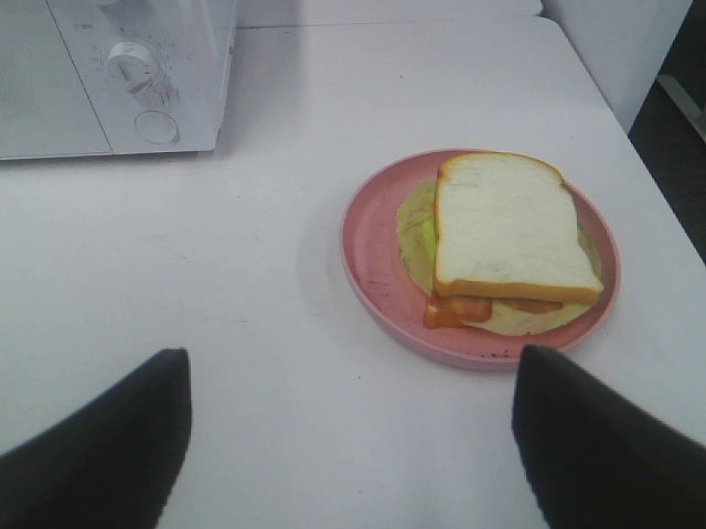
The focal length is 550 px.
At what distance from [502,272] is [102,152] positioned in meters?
0.373

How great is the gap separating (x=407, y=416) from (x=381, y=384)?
2.8 centimetres

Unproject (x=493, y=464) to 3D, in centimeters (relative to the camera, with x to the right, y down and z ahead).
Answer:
(8.7, 13.6, 34.1)

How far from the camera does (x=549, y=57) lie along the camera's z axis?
64.5 cm

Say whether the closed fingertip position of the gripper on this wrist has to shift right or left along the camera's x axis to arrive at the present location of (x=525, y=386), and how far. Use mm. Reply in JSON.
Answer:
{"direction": "right", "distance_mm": 36}

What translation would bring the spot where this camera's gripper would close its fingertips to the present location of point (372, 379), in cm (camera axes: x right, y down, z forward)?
(1.4, 6.3, 25.8)

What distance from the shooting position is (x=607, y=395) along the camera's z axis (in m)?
0.095

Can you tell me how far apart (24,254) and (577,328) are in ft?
1.421

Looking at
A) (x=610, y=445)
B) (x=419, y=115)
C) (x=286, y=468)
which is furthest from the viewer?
(x=419, y=115)

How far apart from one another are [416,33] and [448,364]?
0.454 metres

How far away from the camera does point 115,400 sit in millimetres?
92

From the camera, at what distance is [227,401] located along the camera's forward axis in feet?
1.214

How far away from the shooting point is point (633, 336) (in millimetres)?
401

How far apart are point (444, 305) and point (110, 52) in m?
0.314

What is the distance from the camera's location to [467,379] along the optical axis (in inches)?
14.91

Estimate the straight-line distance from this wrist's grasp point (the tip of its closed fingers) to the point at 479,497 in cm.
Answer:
25.2

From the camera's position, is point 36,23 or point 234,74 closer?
point 36,23

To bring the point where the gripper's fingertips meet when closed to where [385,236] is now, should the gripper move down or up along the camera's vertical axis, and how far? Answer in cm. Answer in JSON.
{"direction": "up", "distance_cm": 3.7}

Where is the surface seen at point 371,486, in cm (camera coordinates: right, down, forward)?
(1.2, 14.7, 33.4)

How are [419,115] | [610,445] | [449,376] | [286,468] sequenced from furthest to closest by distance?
[419,115] > [449,376] > [286,468] > [610,445]

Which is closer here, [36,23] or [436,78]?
[36,23]

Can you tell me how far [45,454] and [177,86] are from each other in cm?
42.9

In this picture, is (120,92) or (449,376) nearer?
(449,376)

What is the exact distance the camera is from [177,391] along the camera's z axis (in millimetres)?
109

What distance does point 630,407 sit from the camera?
90 millimetres

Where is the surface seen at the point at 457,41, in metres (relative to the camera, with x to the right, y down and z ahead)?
(0.128, -0.244, 0.671)

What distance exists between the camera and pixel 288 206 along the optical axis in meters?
0.490
